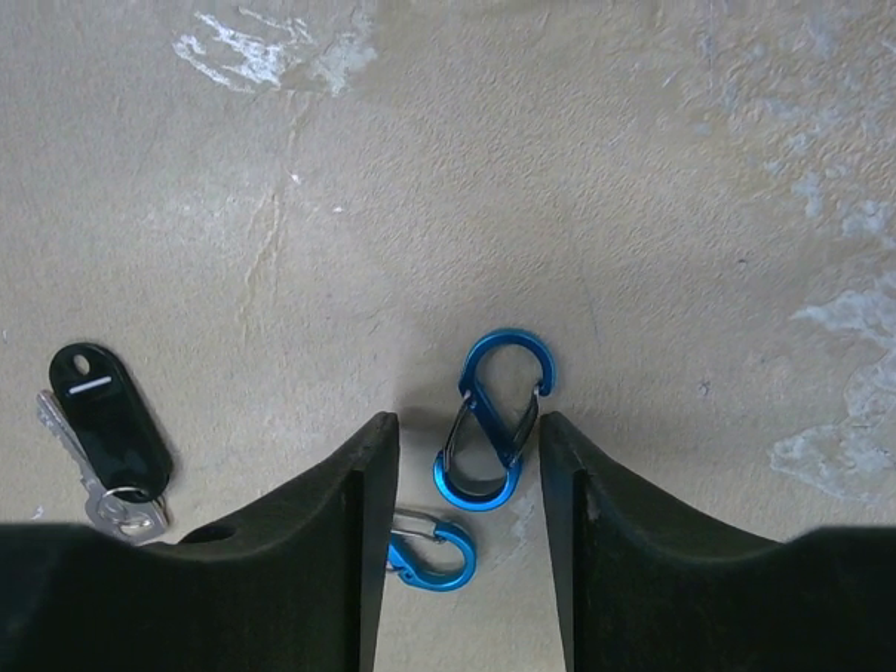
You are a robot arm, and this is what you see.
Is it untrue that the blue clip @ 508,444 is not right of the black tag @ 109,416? Yes
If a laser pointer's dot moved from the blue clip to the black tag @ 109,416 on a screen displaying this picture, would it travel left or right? Left
